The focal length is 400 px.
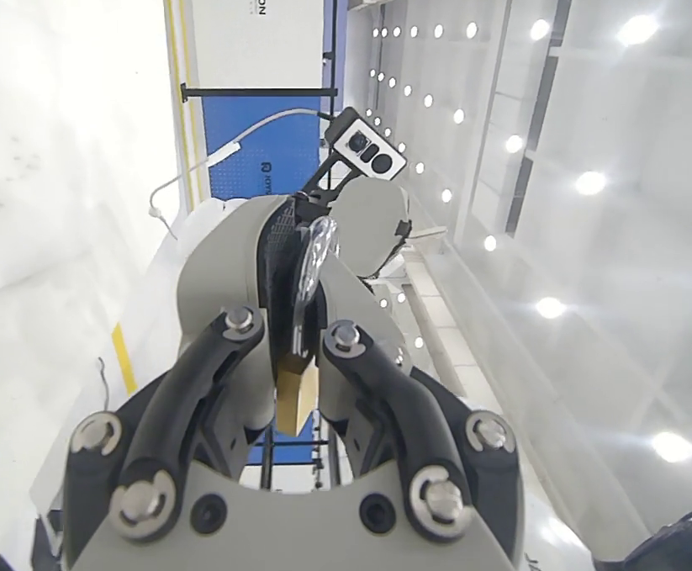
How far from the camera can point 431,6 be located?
9688 millimetres

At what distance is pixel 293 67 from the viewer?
2.55 meters

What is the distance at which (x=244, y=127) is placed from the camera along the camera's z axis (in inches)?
108.33

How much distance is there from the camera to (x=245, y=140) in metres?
2.80

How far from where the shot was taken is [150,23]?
500mm

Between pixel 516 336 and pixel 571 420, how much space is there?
182.4cm

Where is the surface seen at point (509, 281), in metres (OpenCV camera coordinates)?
(3.530, -0.107, 9.100)

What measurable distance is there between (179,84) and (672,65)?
6.49 meters

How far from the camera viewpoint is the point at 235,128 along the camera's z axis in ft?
8.99

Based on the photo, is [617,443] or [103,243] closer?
[103,243]

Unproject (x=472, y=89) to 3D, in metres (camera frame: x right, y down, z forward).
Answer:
(2.930, -4.497, 9.065)

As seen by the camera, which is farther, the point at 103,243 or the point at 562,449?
the point at 562,449

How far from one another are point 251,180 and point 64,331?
275.7 centimetres

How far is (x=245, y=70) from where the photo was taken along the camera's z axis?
2.51m

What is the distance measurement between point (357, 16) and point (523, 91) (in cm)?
544.8

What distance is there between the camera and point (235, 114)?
2683 millimetres

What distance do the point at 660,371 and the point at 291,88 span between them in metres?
6.94

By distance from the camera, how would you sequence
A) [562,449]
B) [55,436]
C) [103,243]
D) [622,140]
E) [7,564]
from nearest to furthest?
[55,436] < [103,243] < [7,564] < [622,140] < [562,449]

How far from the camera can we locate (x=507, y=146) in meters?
8.48

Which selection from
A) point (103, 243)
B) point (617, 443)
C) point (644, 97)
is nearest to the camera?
point (103, 243)

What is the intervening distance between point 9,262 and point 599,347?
28.266ft

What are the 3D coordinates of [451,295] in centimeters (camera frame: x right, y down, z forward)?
(264.7, 23.3, 1053.1)

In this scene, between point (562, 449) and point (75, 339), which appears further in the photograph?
point (562, 449)
